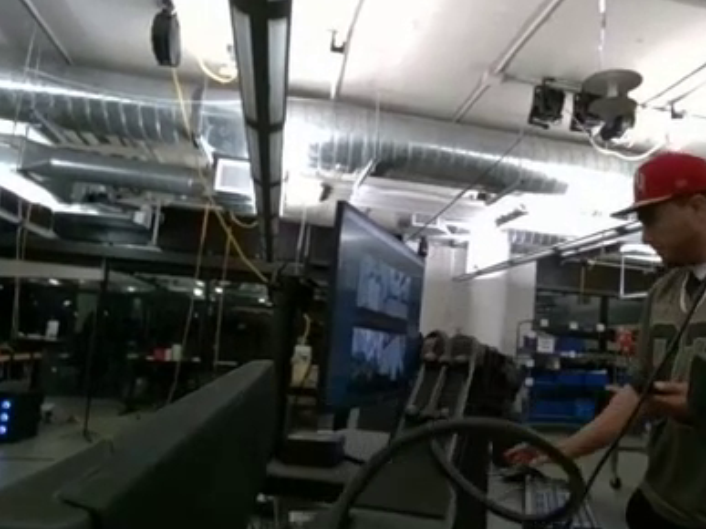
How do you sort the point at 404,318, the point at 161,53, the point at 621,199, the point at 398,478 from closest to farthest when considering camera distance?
the point at 398,478 < the point at 404,318 < the point at 161,53 < the point at 621,199

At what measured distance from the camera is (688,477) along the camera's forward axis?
103.0cm

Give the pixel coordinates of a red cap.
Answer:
(677, 177)

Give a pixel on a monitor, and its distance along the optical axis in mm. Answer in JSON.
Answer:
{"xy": [371, 311], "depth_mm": 1362}

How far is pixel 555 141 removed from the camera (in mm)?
4512

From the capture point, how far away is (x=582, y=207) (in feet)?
15.84

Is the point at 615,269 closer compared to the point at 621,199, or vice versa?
the point at 621,199

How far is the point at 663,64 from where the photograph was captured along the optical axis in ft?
11.63

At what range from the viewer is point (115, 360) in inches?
237.83

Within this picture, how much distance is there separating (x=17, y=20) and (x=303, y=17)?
187.9cm

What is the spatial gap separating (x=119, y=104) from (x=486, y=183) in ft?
9.16

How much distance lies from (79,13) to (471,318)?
3.92 m

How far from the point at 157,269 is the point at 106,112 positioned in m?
2.07

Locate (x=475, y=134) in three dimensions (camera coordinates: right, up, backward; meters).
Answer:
(0.960, 1.015, -4.525)

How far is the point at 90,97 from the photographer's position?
4.37 m

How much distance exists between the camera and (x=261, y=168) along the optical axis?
378.7 centimetres

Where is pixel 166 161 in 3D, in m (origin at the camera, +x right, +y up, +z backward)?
(-1.583, 0.890, -5.333)

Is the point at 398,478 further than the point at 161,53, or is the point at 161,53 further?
the point at 161,53

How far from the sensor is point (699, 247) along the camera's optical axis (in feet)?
3.67
